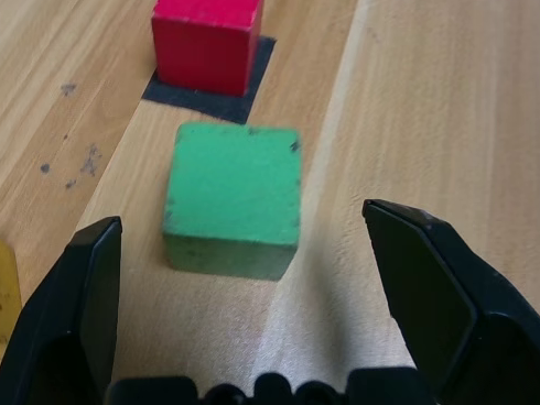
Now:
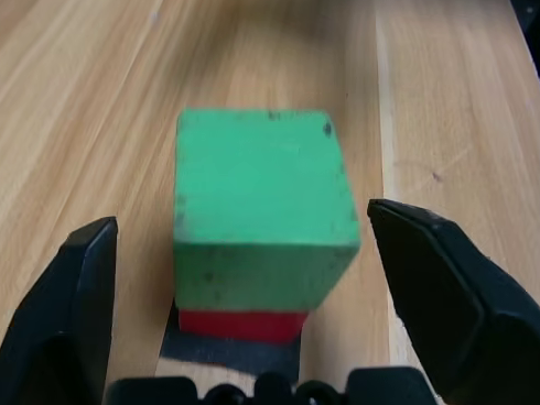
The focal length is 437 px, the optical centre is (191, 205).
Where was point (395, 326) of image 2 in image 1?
[337, 94]
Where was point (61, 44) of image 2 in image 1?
out of view
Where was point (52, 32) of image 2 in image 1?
out of view
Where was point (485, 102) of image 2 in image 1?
out of view
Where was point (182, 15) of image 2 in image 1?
out of view
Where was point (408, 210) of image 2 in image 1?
on the gripper
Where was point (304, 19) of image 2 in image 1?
out of view
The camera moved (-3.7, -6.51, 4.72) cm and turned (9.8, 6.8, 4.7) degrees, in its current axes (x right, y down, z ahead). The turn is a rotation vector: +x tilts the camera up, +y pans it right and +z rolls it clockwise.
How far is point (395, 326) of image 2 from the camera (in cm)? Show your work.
Match in image 1: (337, 94)
Lens distortion: small
With the camera's turn undone = (337, 94) rotated by (-9.8, -6.8, -4.7) degrees = (272, 164)
Disparity in y = 164 - 326 = -162 px
Pixels from centre = 164 - 205 = -41 px
Depth = (focal length * move down - pixels from centre * move ahead) / disparity = (437 * (-6.51) - (-41) * 4.72) / (-162) = (-2844.87 - (-193.52)) / (-162) = -2651.35 / (-162) = 16.4 cm
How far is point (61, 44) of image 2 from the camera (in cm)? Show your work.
Match in image 1: out of view, so can't triangulate
Depth by eye ~ 24.9 cm
